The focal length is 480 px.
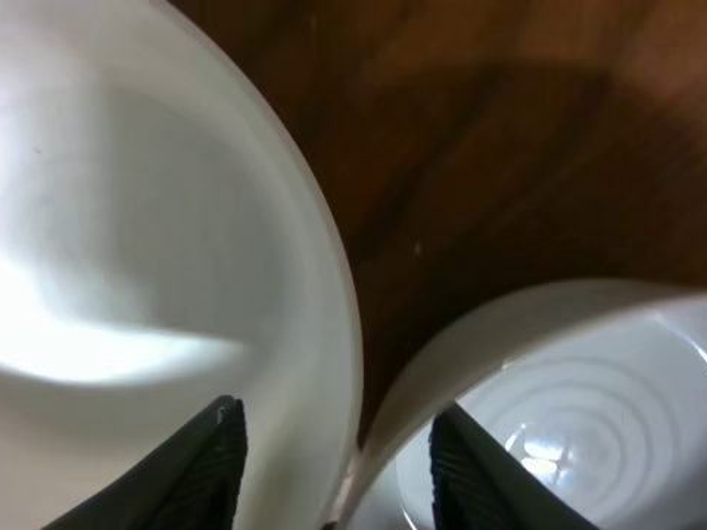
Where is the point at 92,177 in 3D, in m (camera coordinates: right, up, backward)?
(-0.059, 0.020, -0.106)

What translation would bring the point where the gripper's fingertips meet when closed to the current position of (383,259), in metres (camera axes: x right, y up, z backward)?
(0.011, 0.036, -0.018)

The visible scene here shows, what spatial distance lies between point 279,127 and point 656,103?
3.20 inches

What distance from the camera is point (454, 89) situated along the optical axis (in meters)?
0.10

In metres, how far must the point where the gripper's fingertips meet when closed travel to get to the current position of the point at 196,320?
0.04

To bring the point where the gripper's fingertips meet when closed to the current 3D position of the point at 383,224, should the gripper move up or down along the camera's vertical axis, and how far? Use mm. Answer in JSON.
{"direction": "up", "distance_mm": 44}

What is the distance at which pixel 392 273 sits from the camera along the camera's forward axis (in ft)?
0.37

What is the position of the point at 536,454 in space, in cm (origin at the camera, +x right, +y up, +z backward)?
(4.7, -4.9, -12.4)

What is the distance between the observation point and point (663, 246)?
0.11 metres

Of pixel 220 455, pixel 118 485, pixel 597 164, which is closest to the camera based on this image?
pixel 118 485

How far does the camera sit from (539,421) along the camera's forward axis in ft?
0.40

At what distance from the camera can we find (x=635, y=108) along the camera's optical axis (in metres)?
0.10

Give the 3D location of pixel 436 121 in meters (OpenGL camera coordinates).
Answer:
(0.018, 0.031, -0.105)

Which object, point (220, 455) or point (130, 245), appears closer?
point (220, 455)

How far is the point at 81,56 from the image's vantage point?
3.85 inches

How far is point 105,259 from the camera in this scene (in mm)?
109

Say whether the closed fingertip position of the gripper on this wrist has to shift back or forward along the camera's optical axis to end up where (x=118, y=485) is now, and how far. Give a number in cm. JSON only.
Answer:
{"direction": "back", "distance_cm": 3.0}

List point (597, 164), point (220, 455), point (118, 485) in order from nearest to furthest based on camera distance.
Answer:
1. point (118, 485)
2. point (220, 455)
3. point (597, 164)

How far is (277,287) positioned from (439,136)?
0.05m

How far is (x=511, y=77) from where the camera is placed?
0.337 ft

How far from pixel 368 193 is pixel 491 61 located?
38 mm

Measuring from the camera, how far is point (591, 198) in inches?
4.31

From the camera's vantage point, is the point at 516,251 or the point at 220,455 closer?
the point at 220,455

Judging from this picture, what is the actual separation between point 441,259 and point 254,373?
2.07 inches

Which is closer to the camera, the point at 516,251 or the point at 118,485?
the point at 118,485

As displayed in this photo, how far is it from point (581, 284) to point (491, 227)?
2.6cm
